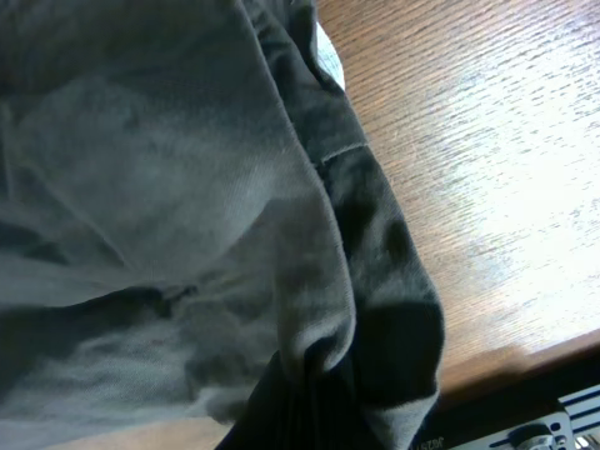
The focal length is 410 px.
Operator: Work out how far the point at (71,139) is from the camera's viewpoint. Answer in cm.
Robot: 15.4
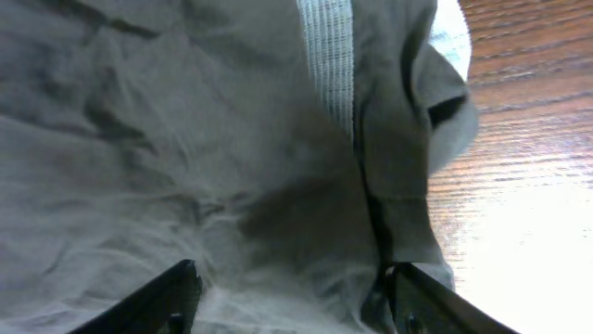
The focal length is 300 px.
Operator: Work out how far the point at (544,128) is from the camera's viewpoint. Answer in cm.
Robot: 10.7
